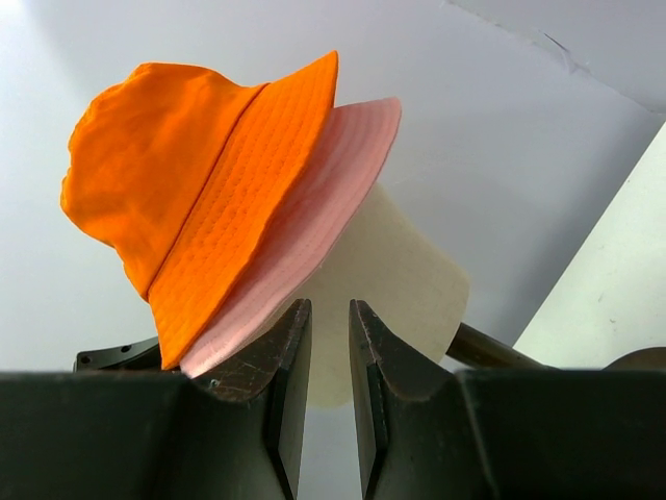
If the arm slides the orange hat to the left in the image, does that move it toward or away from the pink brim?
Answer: away from
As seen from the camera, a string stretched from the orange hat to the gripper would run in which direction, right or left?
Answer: right
